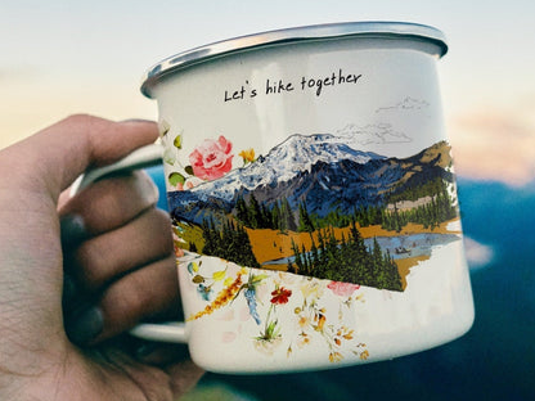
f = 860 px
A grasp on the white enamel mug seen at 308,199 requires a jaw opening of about 0.084 m.
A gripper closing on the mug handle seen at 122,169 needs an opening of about 0.025 m.
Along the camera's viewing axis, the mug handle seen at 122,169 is 0.241 m out.
